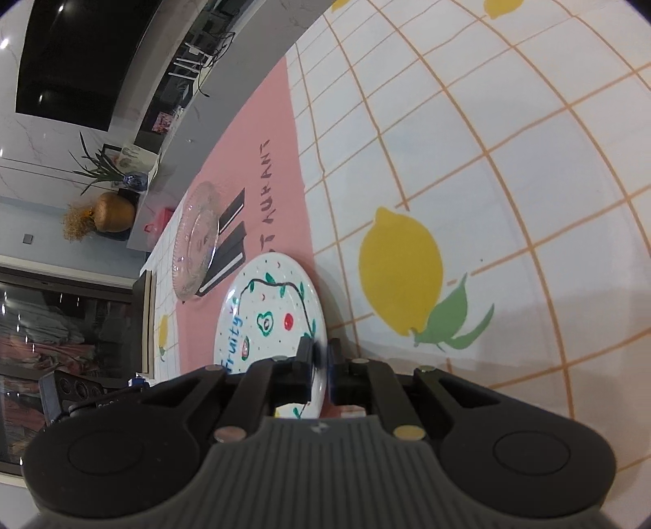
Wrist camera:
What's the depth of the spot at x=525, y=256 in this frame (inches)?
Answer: 4.0 in or so.
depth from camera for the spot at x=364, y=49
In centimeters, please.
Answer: Around 19.1 cm.
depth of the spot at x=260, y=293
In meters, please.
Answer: That's 0.208 m.
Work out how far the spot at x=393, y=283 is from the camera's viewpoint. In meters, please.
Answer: I'd estimate 0.149 m.
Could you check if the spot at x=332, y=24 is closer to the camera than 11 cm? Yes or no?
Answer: no
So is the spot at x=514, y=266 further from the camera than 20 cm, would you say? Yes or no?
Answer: no
